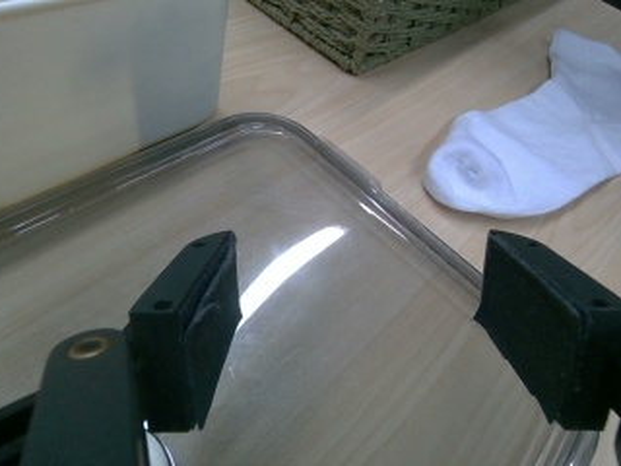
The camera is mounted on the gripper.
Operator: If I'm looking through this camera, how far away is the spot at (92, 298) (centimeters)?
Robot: I'd say 15.0 centimeters.
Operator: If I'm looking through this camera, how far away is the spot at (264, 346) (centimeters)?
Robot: I'd say 15.1 centimeters.
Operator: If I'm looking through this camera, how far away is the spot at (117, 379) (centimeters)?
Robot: I'd say 6.0 centimeters.
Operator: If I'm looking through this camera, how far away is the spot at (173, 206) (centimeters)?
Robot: I'd say 17.9 centimeters.
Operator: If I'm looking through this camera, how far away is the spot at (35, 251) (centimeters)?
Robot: I'd say 15.6 centimeters.
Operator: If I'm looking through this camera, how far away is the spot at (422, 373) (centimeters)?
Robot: I'd say 15.6 centimeters.
